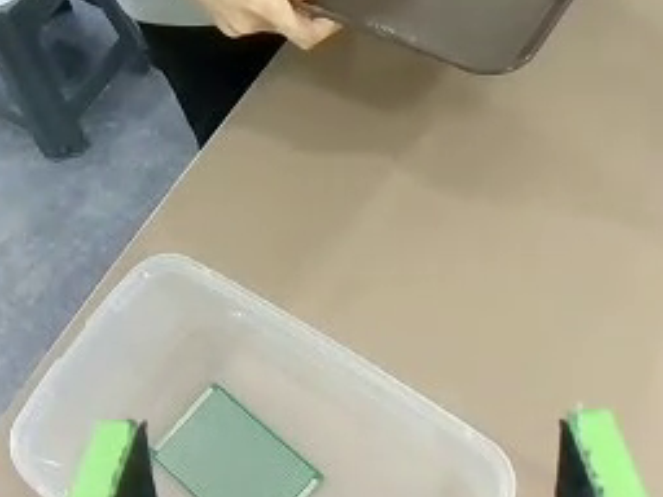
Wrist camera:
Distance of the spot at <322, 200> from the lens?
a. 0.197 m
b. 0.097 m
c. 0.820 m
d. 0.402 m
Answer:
c. 0.820 m
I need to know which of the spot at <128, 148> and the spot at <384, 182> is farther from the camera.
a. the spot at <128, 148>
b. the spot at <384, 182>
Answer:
a. the spot at <128, 148>
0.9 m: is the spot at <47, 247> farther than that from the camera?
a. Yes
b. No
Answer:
a. Yes
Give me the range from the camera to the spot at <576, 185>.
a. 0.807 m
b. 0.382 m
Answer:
a. 0.807 m
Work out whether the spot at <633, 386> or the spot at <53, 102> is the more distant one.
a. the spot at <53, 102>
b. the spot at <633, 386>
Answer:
a. the spot at <53, 102>
